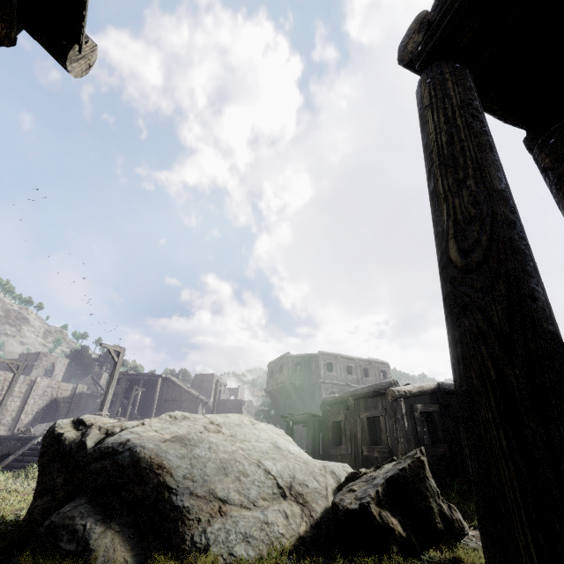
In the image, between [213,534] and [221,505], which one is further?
[221,505]

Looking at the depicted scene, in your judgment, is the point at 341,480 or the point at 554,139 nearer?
the point at 554,139

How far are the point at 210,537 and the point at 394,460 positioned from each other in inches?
169

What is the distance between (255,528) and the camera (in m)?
4.47

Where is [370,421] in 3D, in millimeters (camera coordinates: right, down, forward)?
(3280, 5174, 10445)

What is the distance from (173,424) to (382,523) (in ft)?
14.8

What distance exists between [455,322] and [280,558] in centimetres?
452

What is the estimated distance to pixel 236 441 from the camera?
6.49 meters

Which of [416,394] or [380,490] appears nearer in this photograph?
[380,490]

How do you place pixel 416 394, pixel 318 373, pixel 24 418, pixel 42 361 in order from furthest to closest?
1. pixel 42 361
2. pixel 24 418
3. pixel 318 373
4. pixel 416 394

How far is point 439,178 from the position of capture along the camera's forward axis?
1.80 meters

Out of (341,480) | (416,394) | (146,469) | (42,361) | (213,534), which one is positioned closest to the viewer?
(213,534)

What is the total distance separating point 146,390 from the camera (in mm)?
38875

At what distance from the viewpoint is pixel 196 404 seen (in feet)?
125

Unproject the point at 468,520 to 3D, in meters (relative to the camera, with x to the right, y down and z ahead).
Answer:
(4.40, 5.62, 6.65)

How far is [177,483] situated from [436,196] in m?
5.30

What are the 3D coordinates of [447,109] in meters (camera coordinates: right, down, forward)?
(1.16, -1.21, 1.98)

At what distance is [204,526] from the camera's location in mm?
4160

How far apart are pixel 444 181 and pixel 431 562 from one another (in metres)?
5.63

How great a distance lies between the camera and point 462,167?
1707 mm

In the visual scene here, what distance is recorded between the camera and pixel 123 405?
37156mm

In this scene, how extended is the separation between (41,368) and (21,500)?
6290 centimetres

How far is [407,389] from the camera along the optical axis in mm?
9852
